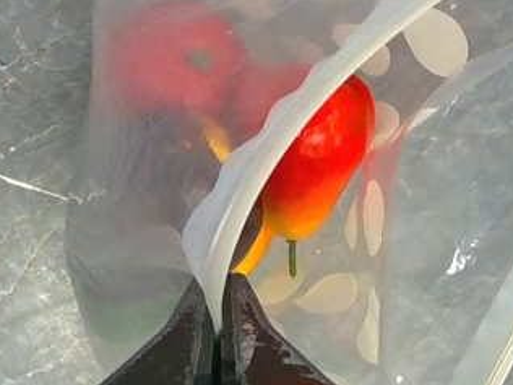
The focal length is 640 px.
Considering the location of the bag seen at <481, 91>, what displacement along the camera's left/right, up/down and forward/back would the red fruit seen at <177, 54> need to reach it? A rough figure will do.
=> 18 centimeters to the right / 1 centimeter down / 3 centimeters forward
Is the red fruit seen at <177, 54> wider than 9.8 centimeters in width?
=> no
